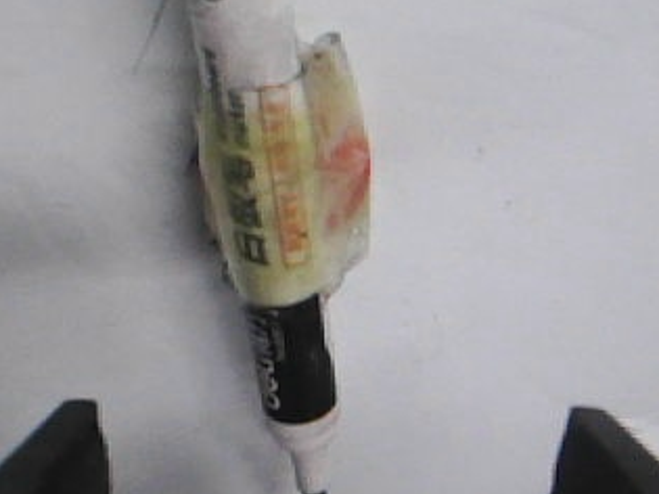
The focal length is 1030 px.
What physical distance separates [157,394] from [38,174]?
5.6 centimetres

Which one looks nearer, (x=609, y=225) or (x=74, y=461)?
(x=74, y=461)

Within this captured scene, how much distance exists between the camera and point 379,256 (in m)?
0.209

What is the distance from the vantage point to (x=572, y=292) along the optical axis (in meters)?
0.221

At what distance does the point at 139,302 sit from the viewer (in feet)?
0.677

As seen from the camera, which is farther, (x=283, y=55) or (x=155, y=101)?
(x=155, y=101)

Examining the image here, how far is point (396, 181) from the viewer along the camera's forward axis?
200 mm

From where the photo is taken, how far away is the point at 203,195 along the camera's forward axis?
19.5 cm

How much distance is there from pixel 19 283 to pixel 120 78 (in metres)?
0.047

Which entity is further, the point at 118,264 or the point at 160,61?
the point at 118,264

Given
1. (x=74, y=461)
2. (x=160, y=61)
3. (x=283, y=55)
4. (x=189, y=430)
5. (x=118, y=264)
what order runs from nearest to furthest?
(x=74, y=461)
(x=283, y=55)
(x=160, y=61)
(x=118, y=264)
(x=189, y=430)

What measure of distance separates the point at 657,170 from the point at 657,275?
1.02 inches

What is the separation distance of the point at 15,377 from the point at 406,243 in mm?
84

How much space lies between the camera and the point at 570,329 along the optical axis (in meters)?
0.226

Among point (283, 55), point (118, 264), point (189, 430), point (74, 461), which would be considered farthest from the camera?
point (189, 430)

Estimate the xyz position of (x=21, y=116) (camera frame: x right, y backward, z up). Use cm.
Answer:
(-5.4, -18.2, 2.3)

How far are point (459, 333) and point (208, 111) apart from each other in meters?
0.086

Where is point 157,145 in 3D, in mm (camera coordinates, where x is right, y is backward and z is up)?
(-31, -188, 19)

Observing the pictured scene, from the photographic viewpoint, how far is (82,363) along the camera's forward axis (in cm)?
21.2

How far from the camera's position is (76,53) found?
177 millimetres

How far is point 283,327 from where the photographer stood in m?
0.183

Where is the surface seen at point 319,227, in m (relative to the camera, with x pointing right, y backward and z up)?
(-0.002, -0.177, 0.003)

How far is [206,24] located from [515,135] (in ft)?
0.238
